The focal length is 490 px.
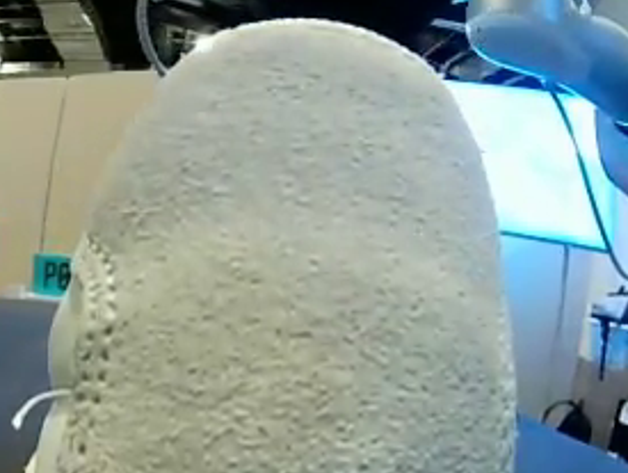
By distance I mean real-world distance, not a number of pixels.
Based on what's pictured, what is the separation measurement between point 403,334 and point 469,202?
0.084 feet

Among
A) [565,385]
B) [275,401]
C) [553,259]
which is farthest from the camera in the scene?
[565,385]

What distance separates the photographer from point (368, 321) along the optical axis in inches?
2.51

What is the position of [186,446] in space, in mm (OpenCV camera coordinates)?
(-16, 26, 55)

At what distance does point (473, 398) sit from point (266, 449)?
0.104ft

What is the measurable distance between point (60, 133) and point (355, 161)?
8.490 feet

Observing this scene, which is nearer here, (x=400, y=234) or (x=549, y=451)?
(x=400, y=234)

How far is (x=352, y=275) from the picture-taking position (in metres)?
0.065

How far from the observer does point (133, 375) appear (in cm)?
5.8

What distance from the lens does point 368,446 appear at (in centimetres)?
5.9

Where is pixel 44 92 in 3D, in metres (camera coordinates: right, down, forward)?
(-1.384, -0.855, 2.249)

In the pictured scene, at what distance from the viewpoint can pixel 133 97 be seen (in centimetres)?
231.6

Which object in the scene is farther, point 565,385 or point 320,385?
point 565,385

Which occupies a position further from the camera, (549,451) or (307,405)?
(549,451)

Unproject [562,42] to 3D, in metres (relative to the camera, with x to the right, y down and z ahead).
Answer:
(0.271, -0.220, 0.442)

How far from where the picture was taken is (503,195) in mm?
1880

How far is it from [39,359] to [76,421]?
1.318ft

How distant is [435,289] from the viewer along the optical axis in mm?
69

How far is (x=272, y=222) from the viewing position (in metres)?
0.066

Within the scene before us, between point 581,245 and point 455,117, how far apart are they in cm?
196.5

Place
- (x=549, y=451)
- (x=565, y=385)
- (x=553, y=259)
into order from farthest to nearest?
(x=565, y=385) → (x=553, y=259) → (x=549, y=451)

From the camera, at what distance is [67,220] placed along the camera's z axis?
2.208 metres

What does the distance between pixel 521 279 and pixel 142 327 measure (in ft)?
8.839
